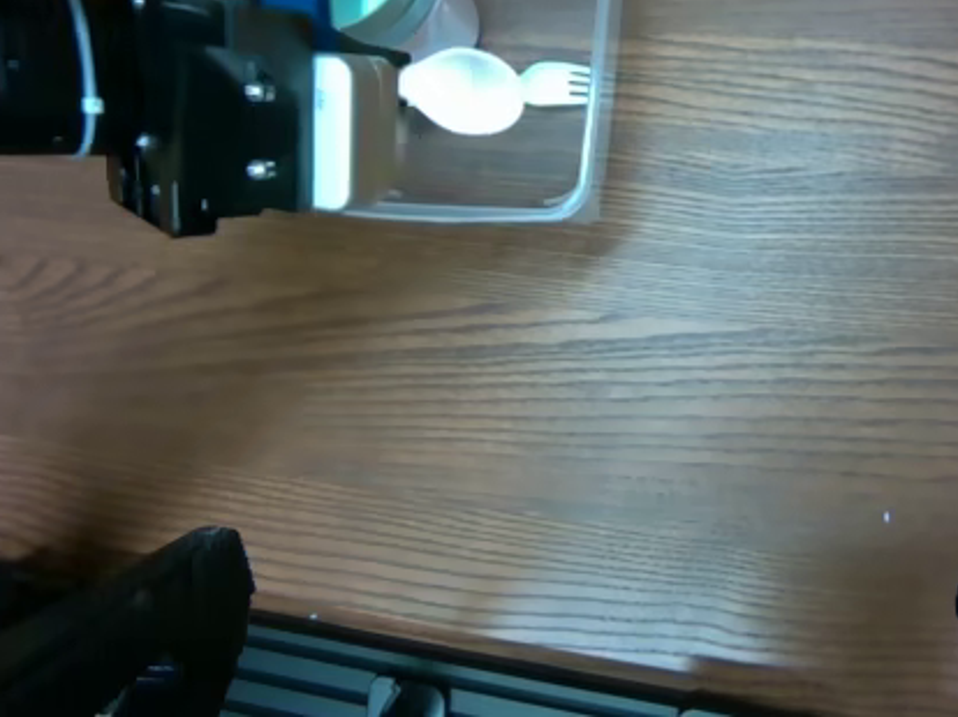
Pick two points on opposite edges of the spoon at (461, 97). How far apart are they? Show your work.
Physical size ≈ 3.4 cm
Endpoints: (461, 47), (461, 132)
Apparent size = 132 - 47 = 85 px
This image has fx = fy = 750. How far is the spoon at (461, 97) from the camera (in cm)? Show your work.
Distance = focal length · physical size / apparent size = 750 · 3.4 / 85 = 30.0 cm
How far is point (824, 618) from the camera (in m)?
0.401
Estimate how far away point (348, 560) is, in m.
0.454
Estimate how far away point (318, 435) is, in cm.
46.2
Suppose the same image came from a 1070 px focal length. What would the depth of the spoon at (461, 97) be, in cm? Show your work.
Distance = focal length · physical size / apparent size = 1070 · 3.4 / 85 = 42.8 cm
